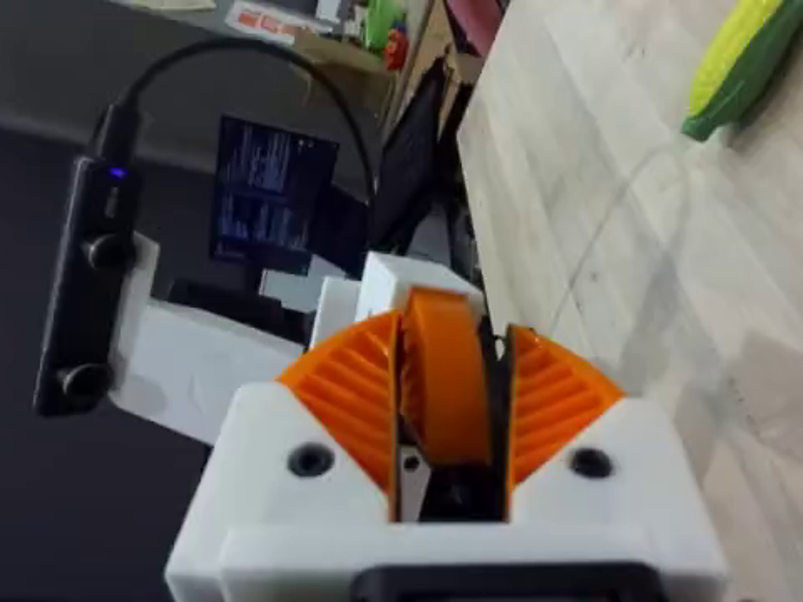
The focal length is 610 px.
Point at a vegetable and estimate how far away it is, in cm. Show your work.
Location: (746, 59)
Opposite edges: (710, 42), (771, 79)
Apparent span = √((771 - 710)² + (79 - 42)²) = 71 px
Real span ≈ 3.5 cm
Distance from the camera = focal length · real span / apparent span = 610 · 3.5 / 71 = 30.1 cm
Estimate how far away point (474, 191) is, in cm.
74.6
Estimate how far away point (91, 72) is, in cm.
310.9
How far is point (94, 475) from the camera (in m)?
1.97
